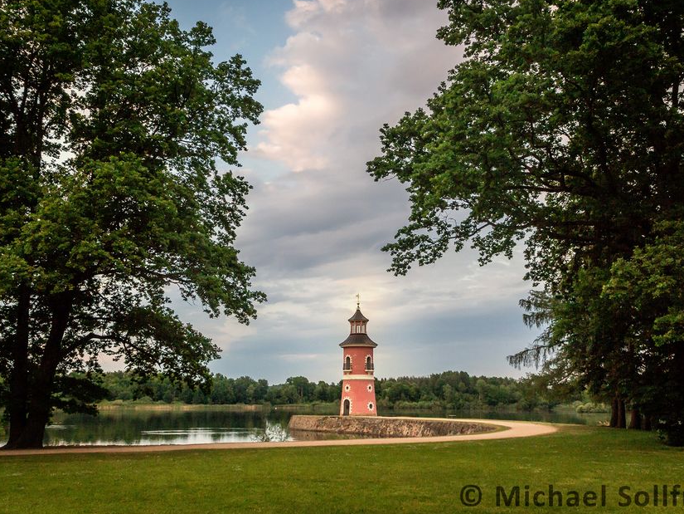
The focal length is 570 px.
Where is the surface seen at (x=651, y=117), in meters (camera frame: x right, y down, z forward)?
(9.33, -4.20, 16.85)

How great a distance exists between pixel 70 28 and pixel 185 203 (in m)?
6.16

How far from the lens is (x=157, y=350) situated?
64.9 ft

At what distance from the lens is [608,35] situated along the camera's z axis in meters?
14.6

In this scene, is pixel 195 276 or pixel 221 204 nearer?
pixel 195 276

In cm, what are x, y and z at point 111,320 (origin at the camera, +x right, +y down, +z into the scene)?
(-814, 225, 2019)

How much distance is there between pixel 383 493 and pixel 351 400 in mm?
48235

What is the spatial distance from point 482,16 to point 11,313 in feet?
59.9

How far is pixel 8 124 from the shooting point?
18674mm

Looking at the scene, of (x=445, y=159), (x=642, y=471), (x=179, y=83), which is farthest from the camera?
(x=179, y=83)

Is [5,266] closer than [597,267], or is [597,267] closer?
[5,266]

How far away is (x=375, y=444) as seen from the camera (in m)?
19.5

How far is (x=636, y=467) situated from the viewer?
1294cm

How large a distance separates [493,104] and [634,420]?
22.8 m

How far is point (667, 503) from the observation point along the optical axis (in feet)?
30.2

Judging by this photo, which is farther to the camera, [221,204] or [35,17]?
[221,204]

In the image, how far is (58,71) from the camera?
1718 centimetres

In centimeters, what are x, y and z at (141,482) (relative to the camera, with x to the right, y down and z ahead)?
(-383, 430, 1096)

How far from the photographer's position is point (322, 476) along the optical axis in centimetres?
1168

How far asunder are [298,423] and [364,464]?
4696cm

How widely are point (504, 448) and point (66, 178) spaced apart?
49.3 feet

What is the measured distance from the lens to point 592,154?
19401 mm

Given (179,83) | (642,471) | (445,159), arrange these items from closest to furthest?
(642,471) < (445,159) < (179,83)
